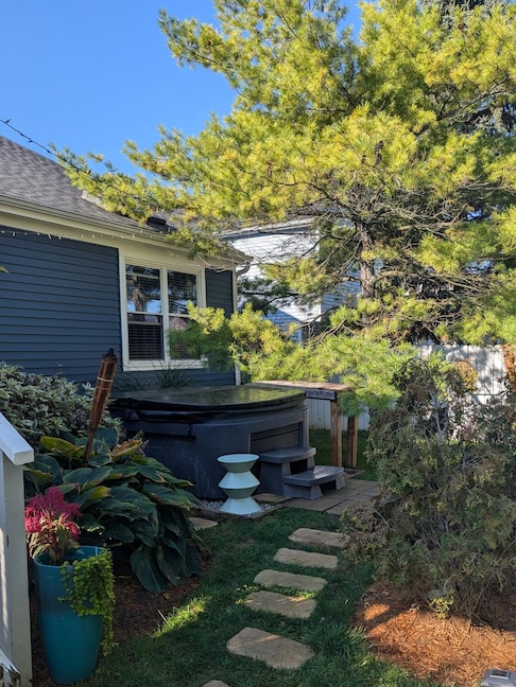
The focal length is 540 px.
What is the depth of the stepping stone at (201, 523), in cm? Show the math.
Edge pixels: (189, 520), (217, 524)
Actual size ≈ 24.5 cm
Size in the image = √((217 - 189)² + (524 - 520)²) = 28 px
Depth = focal length × actual size / size in the image = 540 × 24.5 / 28 = 472.5 cm
